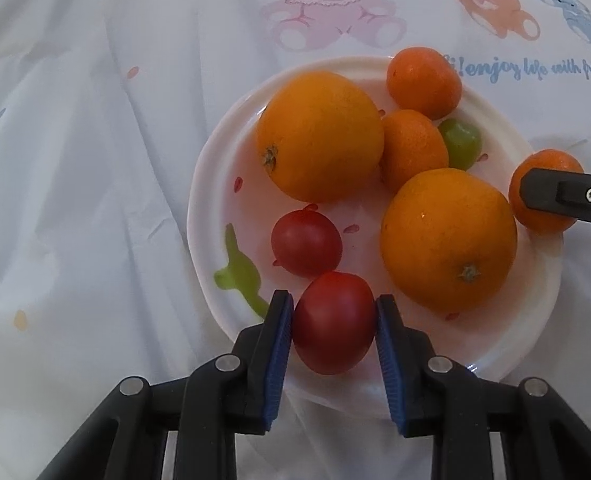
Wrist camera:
For this image, determine the depth of the spot at pixel (62, 237). I need it in cm. Spell it out. Fourteen centimetres.
Tell me the distance from the viewpoint to the spot at pixel (371, 391). I need it in cm. Spell it out. Twelve centimetres.
I'd like to know which is nearer the camera: the spot at pixel (356, 392) or the spot at pixel (145, 298). The spot at pixel (356, 392).
Camera distance of the spot at pixel (269, 477) in cm? Spell it out. Twelve centimetres.
Q: distance between the spot at pixel (356, 392) and the spot at pixel (145, 298) in cm? Spell it out. Ten centimetres.
Does the spot at pixel (275, 367) lie beyond 6.3 centimetres of the camera? (Y/N) Y.
